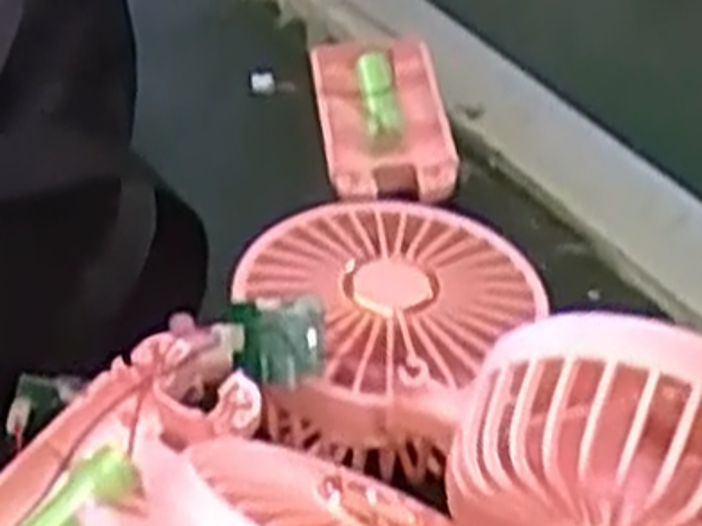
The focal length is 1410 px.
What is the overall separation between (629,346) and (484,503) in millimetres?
52

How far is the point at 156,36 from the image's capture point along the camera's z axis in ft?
1.663

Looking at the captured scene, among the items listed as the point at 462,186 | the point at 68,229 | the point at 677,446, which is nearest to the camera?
the point at 677,446

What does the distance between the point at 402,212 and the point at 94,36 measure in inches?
3.98

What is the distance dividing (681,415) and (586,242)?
164 mm

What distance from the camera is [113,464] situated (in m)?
0.344

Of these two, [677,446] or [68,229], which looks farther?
[68,229]

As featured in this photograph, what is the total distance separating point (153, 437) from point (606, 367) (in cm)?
11.9

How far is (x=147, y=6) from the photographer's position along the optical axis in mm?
535

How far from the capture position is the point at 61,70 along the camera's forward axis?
0.386 metres

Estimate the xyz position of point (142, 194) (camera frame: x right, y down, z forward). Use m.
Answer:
(-0.056, -0.018, 0.375)

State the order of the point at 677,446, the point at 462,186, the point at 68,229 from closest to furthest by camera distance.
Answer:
1. the point at 677,446
2. the point at 68,229
3. the point at 462,186

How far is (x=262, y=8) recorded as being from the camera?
55.7 centimetres

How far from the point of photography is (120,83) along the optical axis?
0.404m

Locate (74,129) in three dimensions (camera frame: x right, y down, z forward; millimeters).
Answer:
(-78, -38, 396)

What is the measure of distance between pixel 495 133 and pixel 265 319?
17.4 cm

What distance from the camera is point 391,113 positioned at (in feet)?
1.621

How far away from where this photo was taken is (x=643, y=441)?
30.8 cm

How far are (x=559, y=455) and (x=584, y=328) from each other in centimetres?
2.8

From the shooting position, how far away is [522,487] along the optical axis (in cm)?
32.0

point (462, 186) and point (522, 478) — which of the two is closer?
point (522, 478)

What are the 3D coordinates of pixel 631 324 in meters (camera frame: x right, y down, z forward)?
(0.060, 0.013, 0.311)
